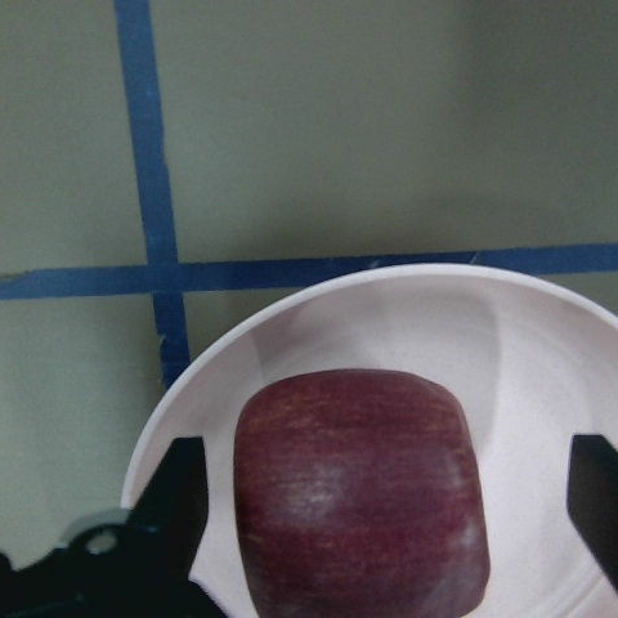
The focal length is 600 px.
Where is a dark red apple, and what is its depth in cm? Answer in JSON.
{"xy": [359, 507], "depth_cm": 14.0}
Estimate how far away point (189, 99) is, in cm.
17.7
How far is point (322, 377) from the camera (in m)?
0.171
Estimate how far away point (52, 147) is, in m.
0.180
